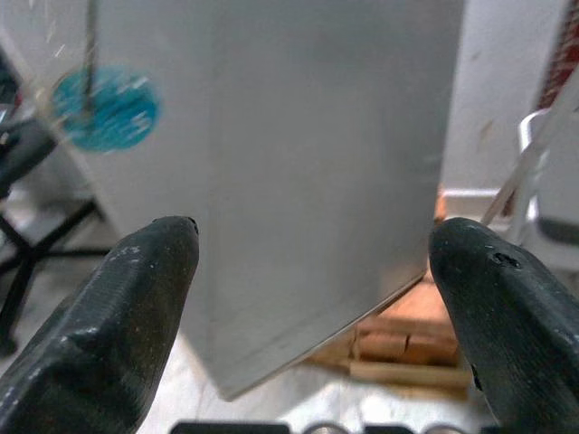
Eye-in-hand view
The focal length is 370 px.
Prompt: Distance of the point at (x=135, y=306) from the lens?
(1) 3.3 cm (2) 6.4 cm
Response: 2

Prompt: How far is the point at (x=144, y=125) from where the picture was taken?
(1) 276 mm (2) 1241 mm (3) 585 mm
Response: 1

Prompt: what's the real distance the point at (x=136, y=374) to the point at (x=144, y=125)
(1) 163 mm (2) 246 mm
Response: 2

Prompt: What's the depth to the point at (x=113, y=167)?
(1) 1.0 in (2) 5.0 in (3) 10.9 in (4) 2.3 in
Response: 3

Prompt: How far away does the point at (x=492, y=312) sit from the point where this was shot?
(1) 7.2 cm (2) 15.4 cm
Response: 1

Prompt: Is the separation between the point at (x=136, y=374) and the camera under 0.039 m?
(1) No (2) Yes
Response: 1

